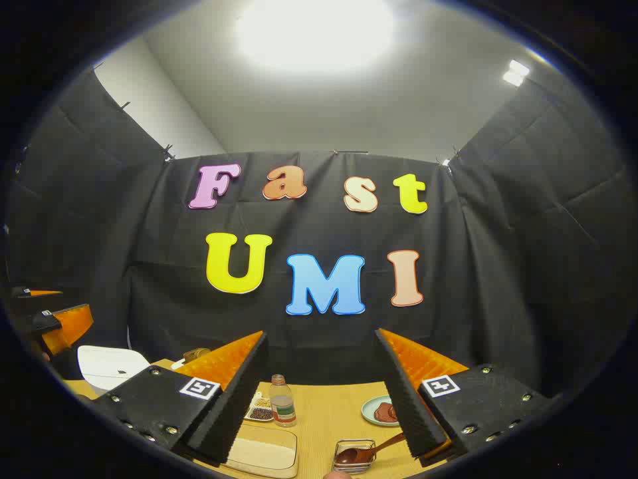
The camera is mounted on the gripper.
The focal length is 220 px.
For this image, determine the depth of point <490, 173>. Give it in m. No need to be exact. 0.76 m.
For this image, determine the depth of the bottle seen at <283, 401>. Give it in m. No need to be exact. 0.36 m.
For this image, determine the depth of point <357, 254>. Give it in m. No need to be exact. 0.93 m.
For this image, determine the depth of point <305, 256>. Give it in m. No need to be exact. 0.92 m.
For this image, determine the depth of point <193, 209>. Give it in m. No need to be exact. 0.97 m.
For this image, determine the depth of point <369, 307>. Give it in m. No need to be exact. 0.83 m.
